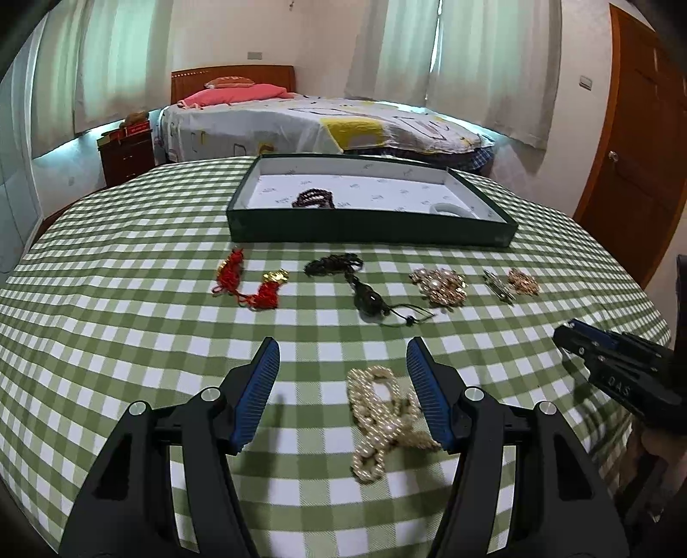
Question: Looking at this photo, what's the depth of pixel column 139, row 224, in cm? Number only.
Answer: 25.5

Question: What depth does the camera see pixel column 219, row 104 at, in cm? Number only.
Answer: 141.1

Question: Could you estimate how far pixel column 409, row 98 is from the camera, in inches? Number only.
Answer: 61.2

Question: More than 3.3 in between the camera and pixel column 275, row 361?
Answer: Yes.

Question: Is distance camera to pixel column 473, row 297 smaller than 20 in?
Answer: Yes.

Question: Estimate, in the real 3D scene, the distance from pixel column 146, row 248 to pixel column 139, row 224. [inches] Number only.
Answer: 2.8

